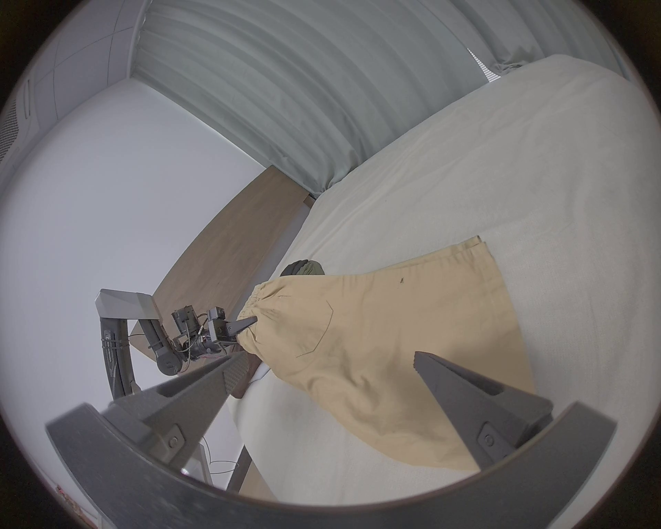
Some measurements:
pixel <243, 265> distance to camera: 969 mm.
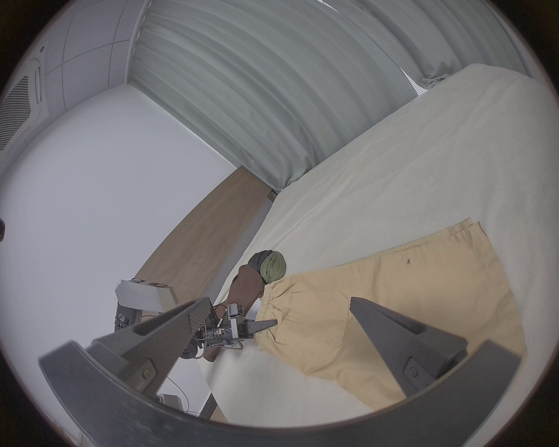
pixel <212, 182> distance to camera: 1244 mm.
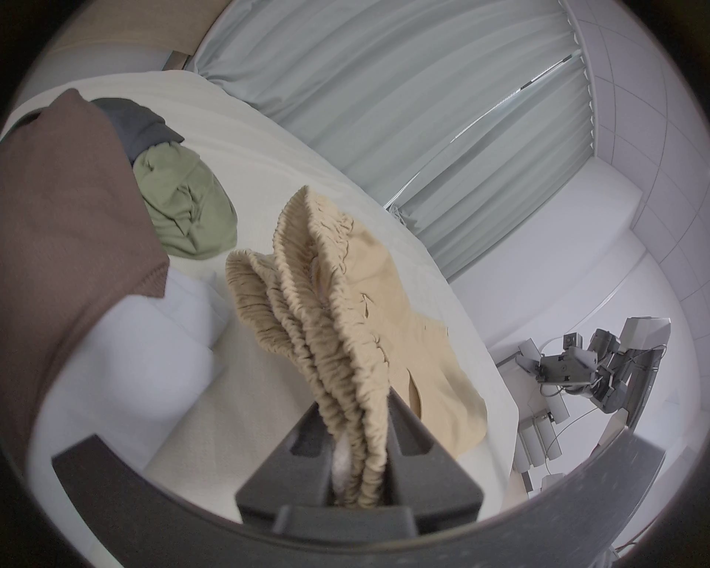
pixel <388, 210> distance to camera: 1337 mm.
